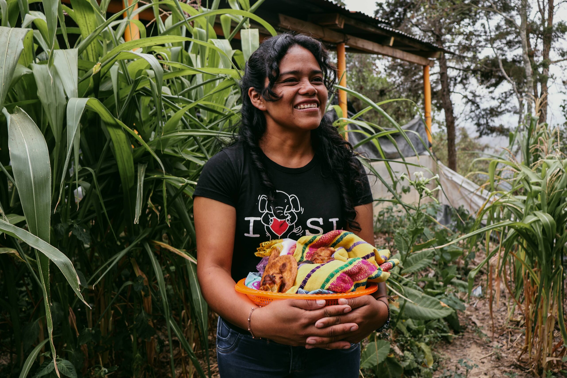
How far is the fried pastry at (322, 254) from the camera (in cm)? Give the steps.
Edges: (310, 260), (335, 250)
Physical size ≈ 5.9 cm
Size in the image = √((335 - 310)² + (260 - 250)²) = 27 px
Focal length ≈ 430 px
Distance from the camera = focal length · physical size / size in the image = 430 · 5.9 / 27 = 94.0 cm
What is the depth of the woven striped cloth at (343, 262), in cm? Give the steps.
Edges: (256, 253), (398, 263)
Physical size ≈ 31.3 cm
Size in the image = √((398 - 256)² + (263 - 253)²) = 142 px
Distance from the camera = focal length · physical size / size in the image = 430 · 31.3 / 142 = 94.8 cm
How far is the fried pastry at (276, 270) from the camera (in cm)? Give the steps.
Edges: (277, 248), (262, 290)
Physical size ≈ 9.5 cm
Size in the image = √((277 - 262)² + (290 - 248)²) = 45 px
Distance from the camera = focal length · physical size / size in the image = 430 · 9.5 / 45 = 90.8 cm
